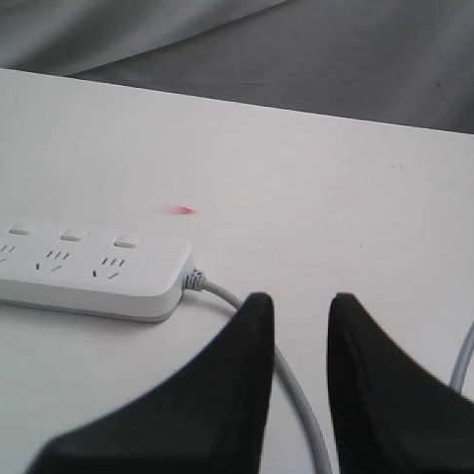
Q1. what sideways move puts the gripper in line with the power strip?
A1. Left: 0.131 m.

Q2. find the forward offset of the power strip from the fingertips along the tool axis
A2. About 0.214 m.

